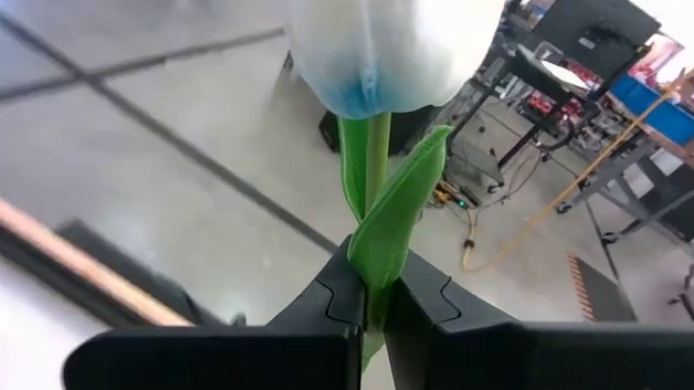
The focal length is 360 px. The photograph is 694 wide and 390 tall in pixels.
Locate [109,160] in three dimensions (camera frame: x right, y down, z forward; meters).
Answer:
(-0.998, -0.144, 1.485)

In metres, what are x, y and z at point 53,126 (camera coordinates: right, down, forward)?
(-1.226, -0.286, 1.467)

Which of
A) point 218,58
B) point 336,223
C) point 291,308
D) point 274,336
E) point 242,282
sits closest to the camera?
point 274,336

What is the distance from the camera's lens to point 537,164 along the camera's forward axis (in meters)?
4.030

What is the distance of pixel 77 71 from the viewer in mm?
1744

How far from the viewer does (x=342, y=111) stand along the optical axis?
0.083 m

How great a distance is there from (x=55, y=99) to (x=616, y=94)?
4.387m

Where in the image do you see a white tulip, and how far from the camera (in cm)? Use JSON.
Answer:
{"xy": [395, 46], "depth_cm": 7.4}

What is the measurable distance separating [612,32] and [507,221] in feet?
4.667

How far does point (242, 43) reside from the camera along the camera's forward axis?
2.741 m

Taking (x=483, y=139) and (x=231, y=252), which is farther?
(x=483, y=139)

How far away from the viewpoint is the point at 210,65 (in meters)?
2.339

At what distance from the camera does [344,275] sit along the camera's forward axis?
0.252ft

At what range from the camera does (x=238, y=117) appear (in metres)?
2.106

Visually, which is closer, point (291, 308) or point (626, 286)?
point (291, 308)

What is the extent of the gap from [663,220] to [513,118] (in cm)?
217.0

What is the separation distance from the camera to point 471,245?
2.299 meters

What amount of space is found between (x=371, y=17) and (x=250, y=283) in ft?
4.750
